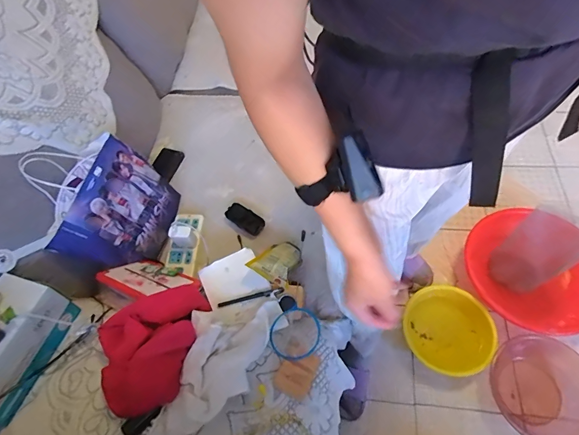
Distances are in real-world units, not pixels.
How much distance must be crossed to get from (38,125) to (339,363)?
793 mm

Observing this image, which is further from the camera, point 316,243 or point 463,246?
point 463,246

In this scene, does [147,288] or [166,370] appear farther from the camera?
[147,288]

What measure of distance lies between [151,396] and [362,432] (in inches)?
27.22

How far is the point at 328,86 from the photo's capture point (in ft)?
1.368

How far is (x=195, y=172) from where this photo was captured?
1.031 m

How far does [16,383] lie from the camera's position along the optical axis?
59.1cm

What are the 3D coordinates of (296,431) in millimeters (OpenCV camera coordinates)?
(12, 354, 580)

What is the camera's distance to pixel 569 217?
126.0 cm

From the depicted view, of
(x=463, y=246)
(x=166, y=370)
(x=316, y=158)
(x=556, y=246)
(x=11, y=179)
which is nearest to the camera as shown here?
(x=316, y=158)

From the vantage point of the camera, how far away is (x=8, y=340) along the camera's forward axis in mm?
577

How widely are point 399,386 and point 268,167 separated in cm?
76.5

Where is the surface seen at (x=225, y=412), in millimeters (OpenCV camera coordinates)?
(-110, 333, 601)

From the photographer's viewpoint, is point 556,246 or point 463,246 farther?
point 463,246

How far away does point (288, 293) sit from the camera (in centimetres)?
73.3

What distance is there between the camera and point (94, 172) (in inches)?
29.52

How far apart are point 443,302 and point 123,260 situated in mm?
942

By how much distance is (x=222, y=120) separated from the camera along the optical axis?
111.6cm

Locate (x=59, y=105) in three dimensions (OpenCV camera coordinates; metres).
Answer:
(-0.521, -0.254, 0.793)

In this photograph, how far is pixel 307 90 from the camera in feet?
1.127

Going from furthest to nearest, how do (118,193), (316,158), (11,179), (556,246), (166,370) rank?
(556,246) → (118,193) → (11,179) → (166,370) → (316,158)

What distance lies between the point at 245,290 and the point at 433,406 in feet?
2.323

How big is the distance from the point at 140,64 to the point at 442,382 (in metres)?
1.344
